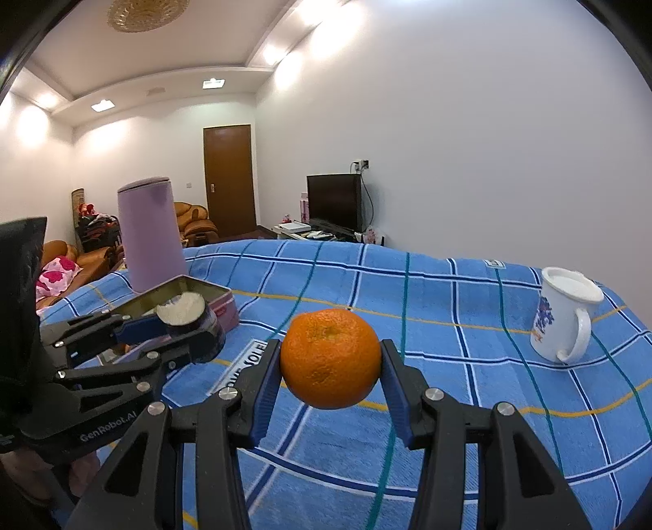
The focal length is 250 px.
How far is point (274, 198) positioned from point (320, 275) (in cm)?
343.8

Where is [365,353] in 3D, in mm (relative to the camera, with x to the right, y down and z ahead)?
(15, 29, 98)

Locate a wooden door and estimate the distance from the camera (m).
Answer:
[229,179], 3.914 m

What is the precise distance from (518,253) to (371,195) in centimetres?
115.4

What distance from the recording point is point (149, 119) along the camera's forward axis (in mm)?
2753

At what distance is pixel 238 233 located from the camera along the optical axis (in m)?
4.34

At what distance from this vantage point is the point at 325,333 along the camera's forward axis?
102 millimetres

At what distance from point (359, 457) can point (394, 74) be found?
1.93m

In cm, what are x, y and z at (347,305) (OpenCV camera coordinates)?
(2.6, 3.6, 35.8)

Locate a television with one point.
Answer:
(335,202)

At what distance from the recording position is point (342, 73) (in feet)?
5.36

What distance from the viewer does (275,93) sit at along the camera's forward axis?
2801 millimetres

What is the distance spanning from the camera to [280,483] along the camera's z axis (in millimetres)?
129

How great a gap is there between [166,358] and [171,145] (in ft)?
15.20

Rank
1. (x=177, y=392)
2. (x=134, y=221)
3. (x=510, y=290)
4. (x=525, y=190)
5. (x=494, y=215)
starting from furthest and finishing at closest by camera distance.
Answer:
(x=494, y=215)
(x=525, y=190)
(x=134, y=221)
(x=510, y=290)
(x=177, y=392)

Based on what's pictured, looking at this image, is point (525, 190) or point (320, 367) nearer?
point (320, 367)

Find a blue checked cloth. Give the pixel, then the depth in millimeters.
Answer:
(428, 294), 349 millimeters

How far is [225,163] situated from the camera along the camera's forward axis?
148.71 inches

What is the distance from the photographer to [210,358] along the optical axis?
0.16 metres

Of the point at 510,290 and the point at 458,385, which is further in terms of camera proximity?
the point at 510,290
